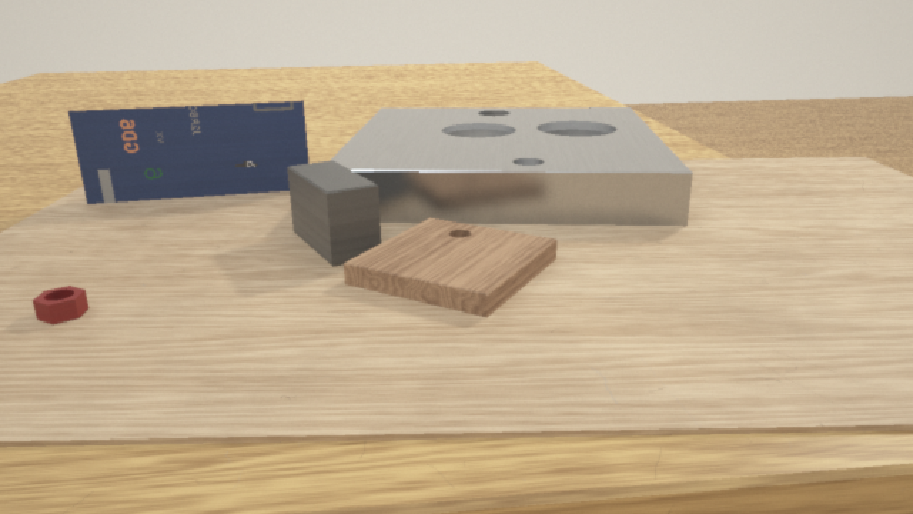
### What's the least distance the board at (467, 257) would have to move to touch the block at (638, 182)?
around 20mm

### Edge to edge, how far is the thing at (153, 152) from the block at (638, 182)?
around 23mm

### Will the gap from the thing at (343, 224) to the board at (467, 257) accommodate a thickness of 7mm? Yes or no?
no

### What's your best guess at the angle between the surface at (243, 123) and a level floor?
around 90 deg

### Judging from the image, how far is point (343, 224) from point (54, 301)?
around 118mm

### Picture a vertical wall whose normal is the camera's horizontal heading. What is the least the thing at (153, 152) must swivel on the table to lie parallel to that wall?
around 12 deg

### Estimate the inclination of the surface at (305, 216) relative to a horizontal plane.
around 90 deg

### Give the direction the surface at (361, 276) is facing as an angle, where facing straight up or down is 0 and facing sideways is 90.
around 89 deg

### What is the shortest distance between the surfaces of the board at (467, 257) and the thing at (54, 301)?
around 102mm

